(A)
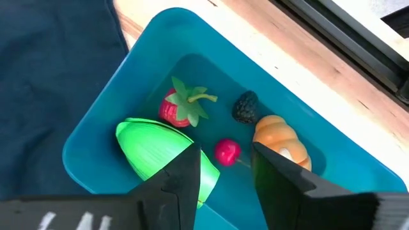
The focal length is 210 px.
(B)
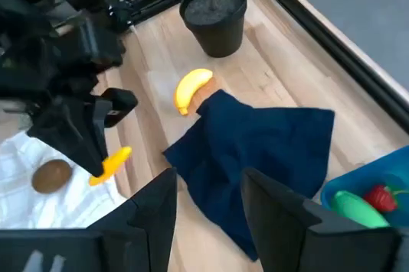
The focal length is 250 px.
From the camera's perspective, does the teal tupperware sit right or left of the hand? right
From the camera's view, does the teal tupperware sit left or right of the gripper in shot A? left
